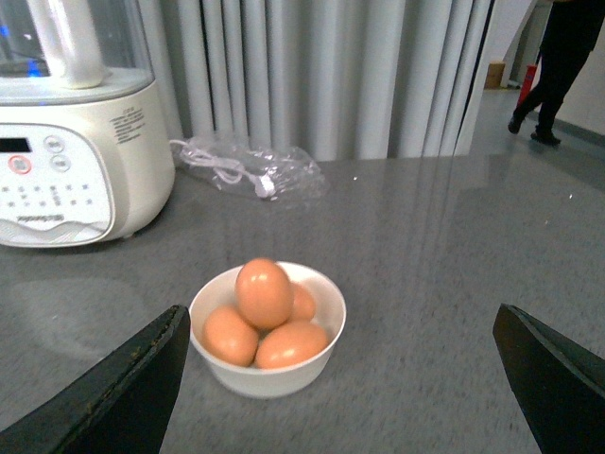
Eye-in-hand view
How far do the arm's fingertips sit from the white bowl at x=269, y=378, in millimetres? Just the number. 162
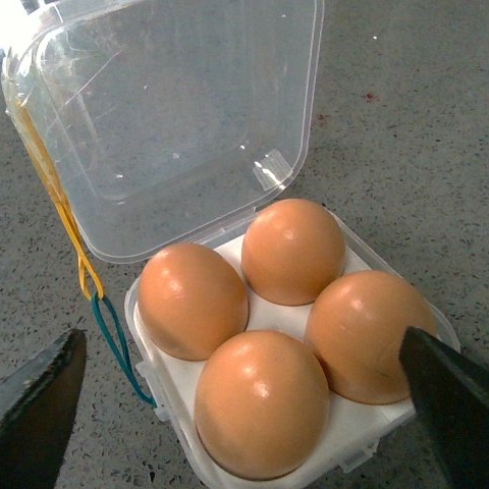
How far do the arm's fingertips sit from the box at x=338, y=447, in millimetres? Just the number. 53
